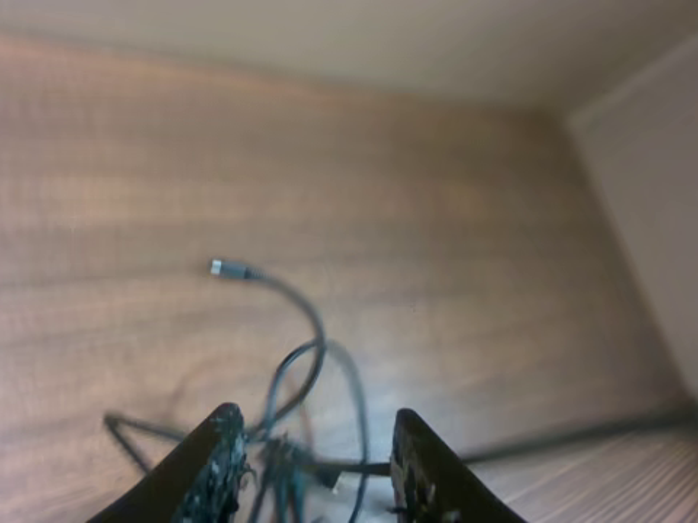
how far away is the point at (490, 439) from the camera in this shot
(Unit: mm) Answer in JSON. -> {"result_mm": 505}
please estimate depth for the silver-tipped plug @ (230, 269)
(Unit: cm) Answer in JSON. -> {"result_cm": 42.0}
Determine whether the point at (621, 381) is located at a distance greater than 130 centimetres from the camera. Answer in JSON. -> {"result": false}
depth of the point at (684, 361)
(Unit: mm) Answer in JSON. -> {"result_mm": 756}
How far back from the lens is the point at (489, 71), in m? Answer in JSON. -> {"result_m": 0.672}
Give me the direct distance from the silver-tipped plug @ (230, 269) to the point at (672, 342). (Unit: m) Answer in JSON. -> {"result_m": 0.717}
